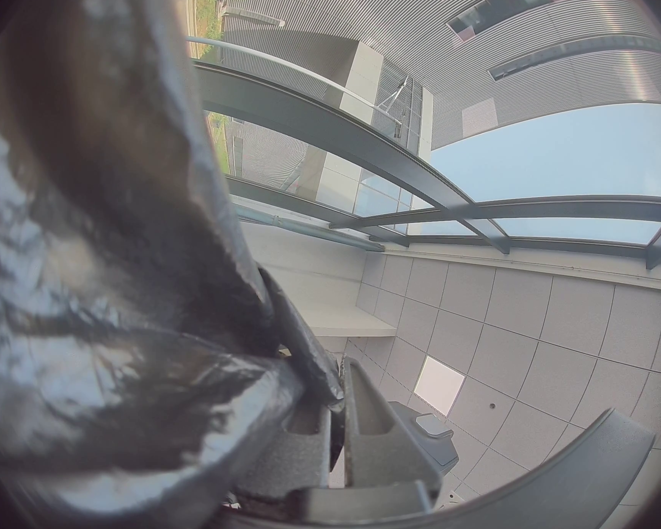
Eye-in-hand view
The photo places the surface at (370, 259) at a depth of 11.7 feet.
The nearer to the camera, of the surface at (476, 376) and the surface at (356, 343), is the surface at (476, 376).
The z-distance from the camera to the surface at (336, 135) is 2.3 feet.
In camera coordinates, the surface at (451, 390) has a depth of 6.0 feet.
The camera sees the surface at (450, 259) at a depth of 7.2 feet.
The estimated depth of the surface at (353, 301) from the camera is 12.1 feet.
